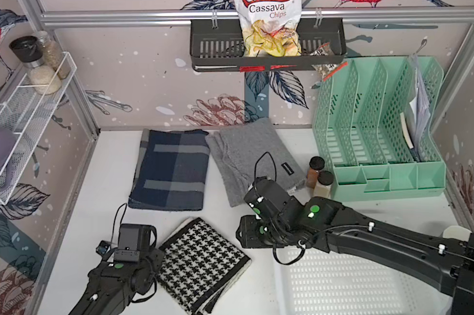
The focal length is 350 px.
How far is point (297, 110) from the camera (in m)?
1.237
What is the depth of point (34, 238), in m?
0.949
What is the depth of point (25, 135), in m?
0.719
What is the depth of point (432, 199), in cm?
104.1
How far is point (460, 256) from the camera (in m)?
0.458
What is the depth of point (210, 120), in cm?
126.4
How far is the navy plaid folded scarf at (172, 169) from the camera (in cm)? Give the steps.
True size ≈ 22.7 cm
Edges: (136, 166), (207, 172)
Size in pixels = √((207 − 136)² + (172 − 166)²) = 71 px
Distance = focal length × true size / size in pixels = 350 × 22.7 / 71 = 111.9 cm
